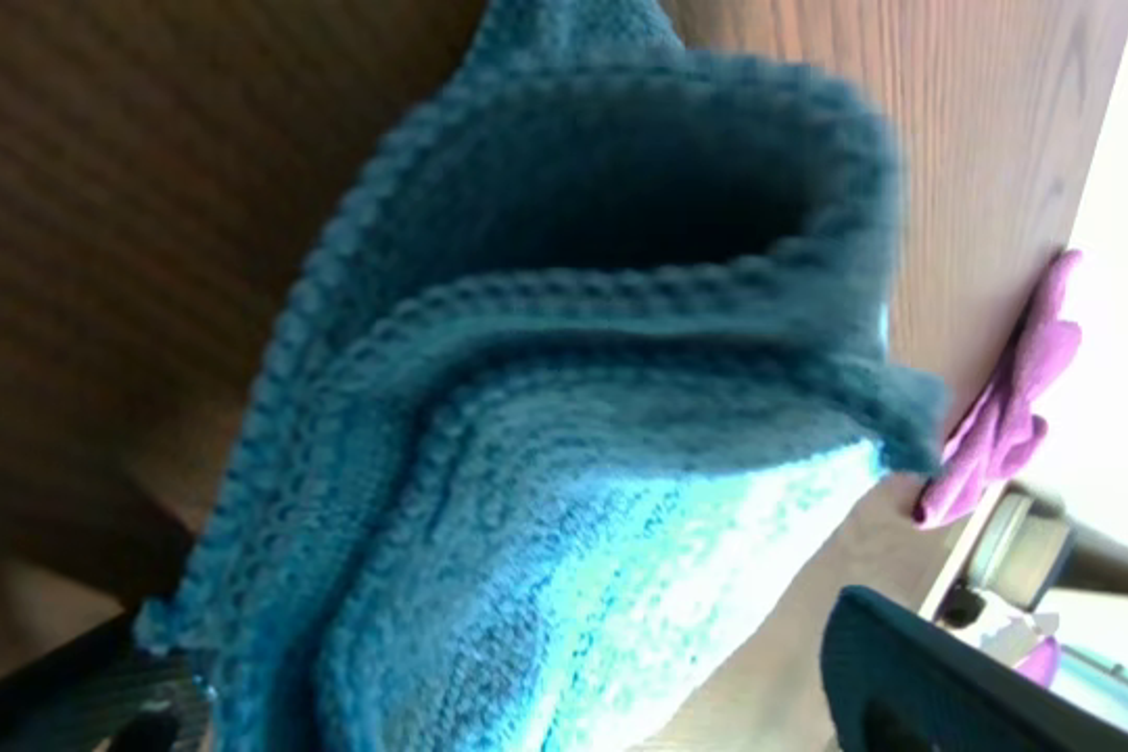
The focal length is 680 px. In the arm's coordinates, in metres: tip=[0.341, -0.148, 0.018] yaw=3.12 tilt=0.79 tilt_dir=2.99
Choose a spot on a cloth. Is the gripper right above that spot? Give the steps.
Cloth: pixel (581, 416)
Going straight down, the gripper lands at: (508, 616)
Offset right in the image ≈ 0.002 m
Offset up in the image ≈ 0.037 m
Image right, in the arm's axes = (cos(yaw), sin(yaw)) = (cos(3.12), sin(3.12)) = (-1.000, 0.022)
Image up, in the arm's axes = (-sin(yaw), cos(yaw)) = (-0.022, -1.000)
Move = offset right · image right + offset up · image up = 0.002 · (-1.000, 0.022) + 0.037 · (-0.022, -1.000) = (-0.003, -0.037) m
Goal = tip + move = (0.341, -0.148) + (-0.003, -0.037) = (0.338, -0.185) m
Distance to move = √((-0.003)² + (-0.037)²) = 0.037 m
Lined up (within 0.02 m)? 0.037 ≥ 0.02, so no
